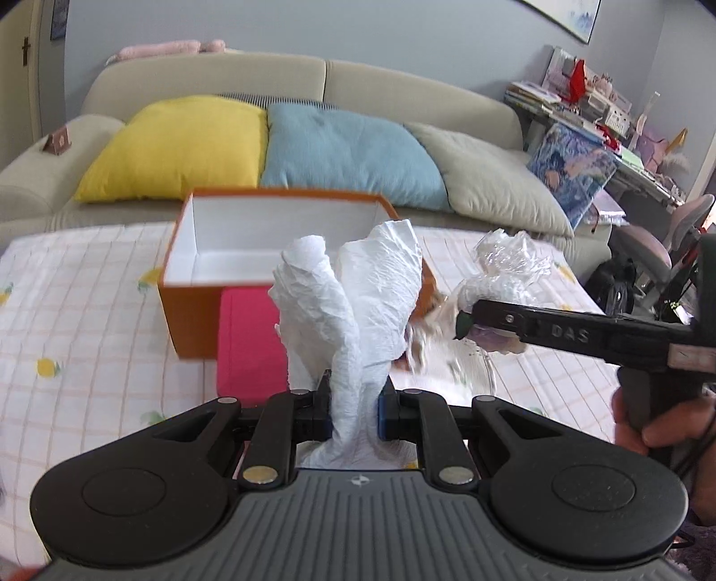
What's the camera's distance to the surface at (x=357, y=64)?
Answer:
Roughly 107.3 cm.
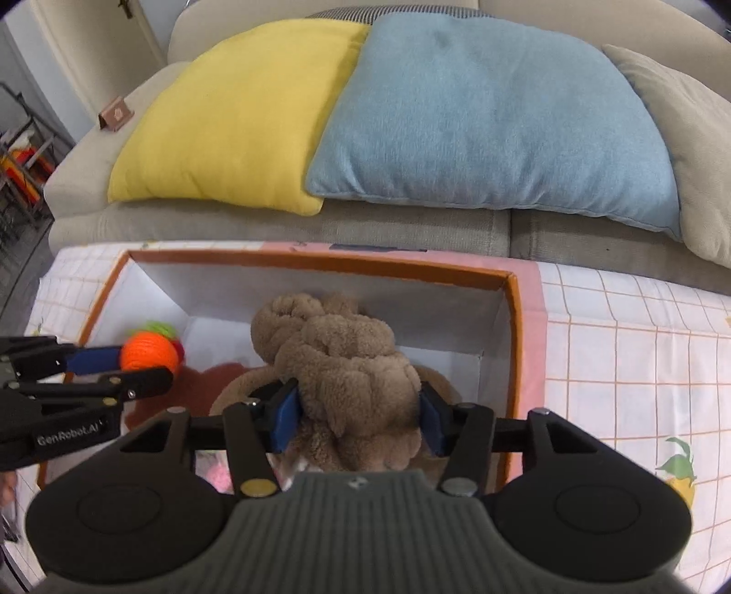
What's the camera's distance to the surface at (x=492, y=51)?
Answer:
Roughly 29.4 cm.
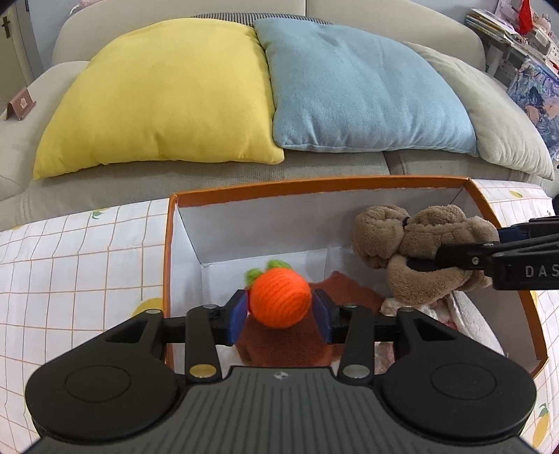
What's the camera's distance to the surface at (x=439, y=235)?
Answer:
Roughly 16.3 cm.
